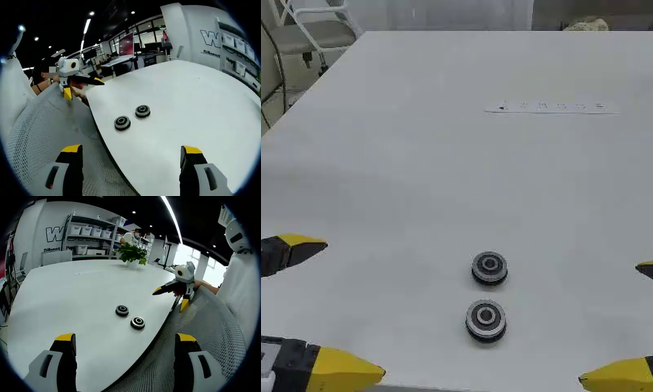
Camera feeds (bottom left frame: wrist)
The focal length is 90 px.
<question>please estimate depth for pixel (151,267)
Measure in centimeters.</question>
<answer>153.9 cm, roughly.</answer>
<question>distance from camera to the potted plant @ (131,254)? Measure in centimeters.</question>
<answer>Looks like 89.1 cm.</answer>
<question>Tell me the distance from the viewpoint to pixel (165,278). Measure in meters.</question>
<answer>0.975 m or so.</answer>
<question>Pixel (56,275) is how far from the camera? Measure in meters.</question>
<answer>Pixel (56,275) sits about 0.457 m away.</answer>
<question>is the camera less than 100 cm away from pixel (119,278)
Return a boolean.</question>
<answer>True</answer>
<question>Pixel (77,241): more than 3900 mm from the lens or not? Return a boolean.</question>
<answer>False</answer>
